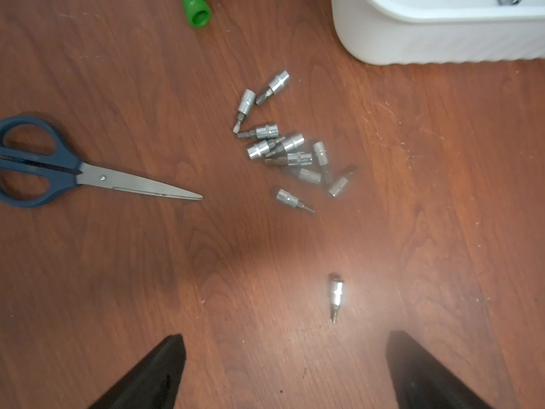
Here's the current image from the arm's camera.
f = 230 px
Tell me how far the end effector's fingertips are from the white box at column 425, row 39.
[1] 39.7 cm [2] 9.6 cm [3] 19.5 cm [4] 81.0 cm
[3] 19.5 cm
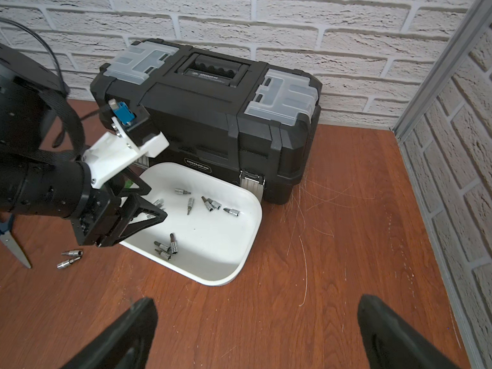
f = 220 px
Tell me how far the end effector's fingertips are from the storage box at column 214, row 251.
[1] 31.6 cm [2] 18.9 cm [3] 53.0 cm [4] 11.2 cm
[1] 31.6 cm
